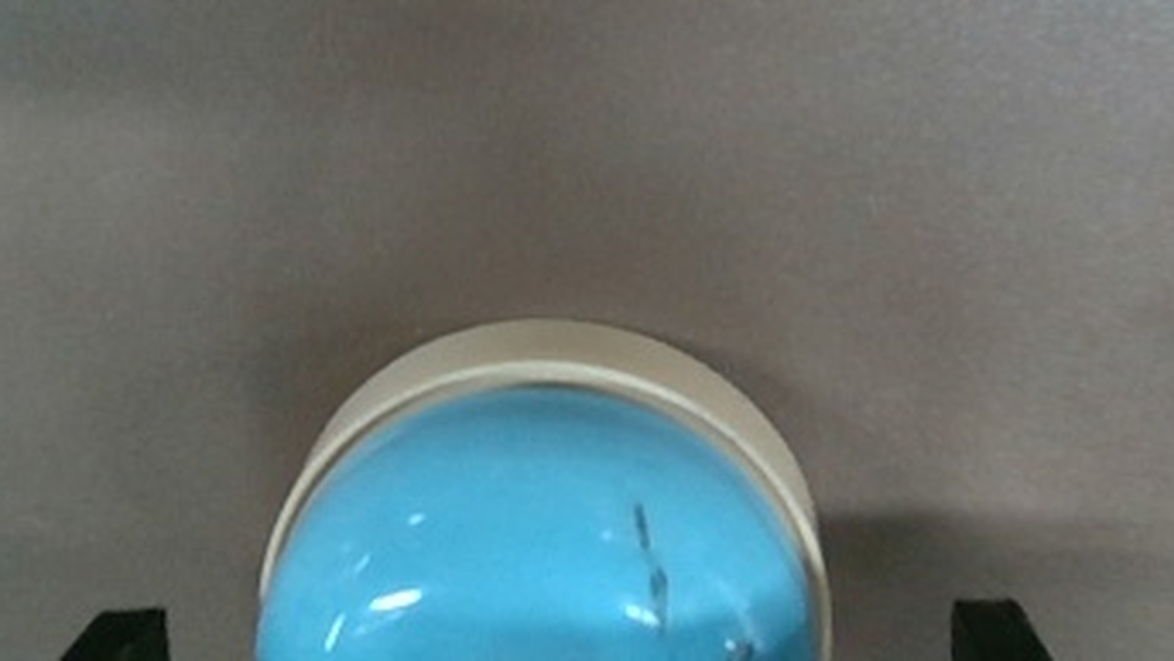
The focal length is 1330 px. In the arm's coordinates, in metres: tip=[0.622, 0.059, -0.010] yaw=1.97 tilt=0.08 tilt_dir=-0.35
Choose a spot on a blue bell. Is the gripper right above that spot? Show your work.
Blue bell: pixel (545, 638)
Spot straight below the gripper: (560, 628)
Error right in the picture ≈ 0.003 m
Error up in the picture ≈ 0.023 m
Picture right, in the arm's axes = (cos(yaw), sin(yaw)) = (cos(1.97), sin(1.97)) = (-0.389, 0.921)
Picture up, in the arm's axes = (-sin(yaw), cos(yaw)) = (-0.921, -0.389)
Move = error right · picture right + error up · picture up = 0.003 · (-0.389, 0.921) + 0.023 · (-0.921, -0.389) = (-0.022, -0.006) m
New position = tip + move = (0.622, 0.059) + (-0.022, -0.006) = (0.600, 0.053) m
Length of the move = √((-0.022)² + (-0.006)²) = 0.023 m
Lined up (within 0.02 m)? 0.023 ≥ 0.02, so no
